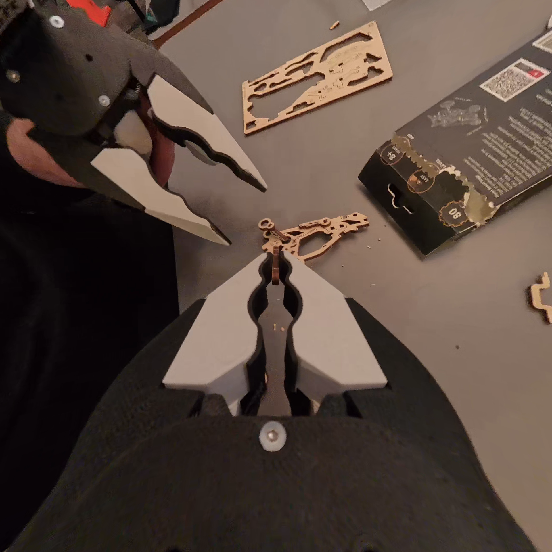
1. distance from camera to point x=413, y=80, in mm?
approx. 226 mm
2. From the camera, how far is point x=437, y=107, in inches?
approx. 7.1 in
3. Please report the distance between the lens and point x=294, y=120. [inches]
approx. 10.4 in
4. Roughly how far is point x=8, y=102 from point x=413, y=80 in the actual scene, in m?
approx. 0.315 m
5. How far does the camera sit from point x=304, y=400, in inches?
approx. 7.1 in
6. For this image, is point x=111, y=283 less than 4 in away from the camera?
no
